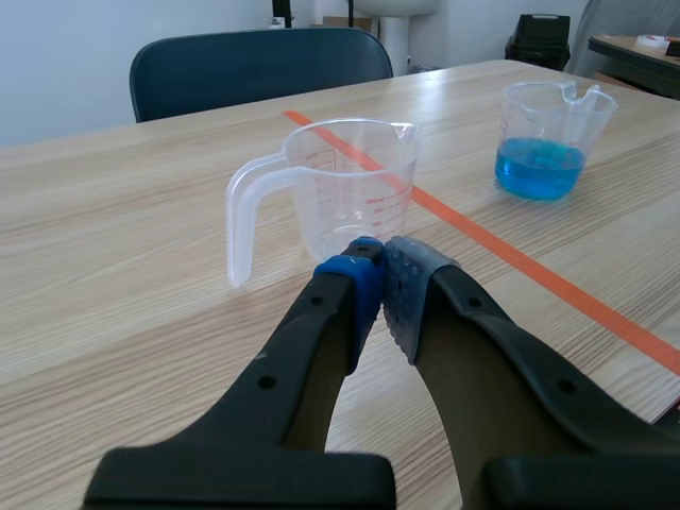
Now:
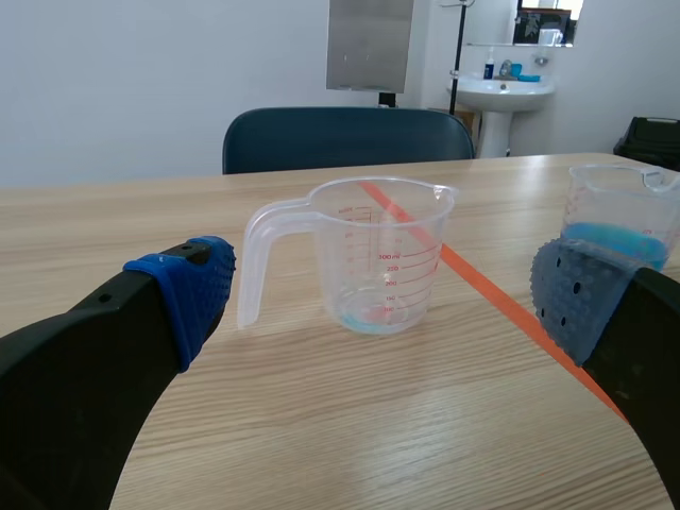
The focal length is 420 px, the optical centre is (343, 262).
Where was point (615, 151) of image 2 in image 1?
[507, 51]
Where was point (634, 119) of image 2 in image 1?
[522, 17]
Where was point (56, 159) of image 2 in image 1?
out of view
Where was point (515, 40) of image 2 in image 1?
out of view
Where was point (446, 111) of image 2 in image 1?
[346, 20]
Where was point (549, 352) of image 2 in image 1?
[507, 260]
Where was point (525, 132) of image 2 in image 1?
[423, 37]
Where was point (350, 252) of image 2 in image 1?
[338, 201]
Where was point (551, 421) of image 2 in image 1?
[522, 316]
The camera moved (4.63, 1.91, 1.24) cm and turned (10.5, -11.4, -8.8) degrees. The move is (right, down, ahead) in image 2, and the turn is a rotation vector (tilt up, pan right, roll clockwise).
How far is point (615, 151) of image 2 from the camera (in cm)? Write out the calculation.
Same point in image 1: (507, 51)
Lens distortion: small
With the camera's turn undone = (507, 51) rotated by (-10.5, 11.4, 8.8) degrees = (624, 157)
Shift in x = 624 − 615 = 9 px, too small to triangulate
Depth ≈ 213.2 cm
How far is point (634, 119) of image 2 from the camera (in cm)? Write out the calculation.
Same point in image 1: (522, 17)
Lens distortion: small
With the camera's turn undone = (522, 17) rotated by (-10.5, 11.4, 8.8) degrees = (643, 126)
Shift in x = 643 − 634 = 9 px, too small to triangulate
Depth ≈ 199.9 cm
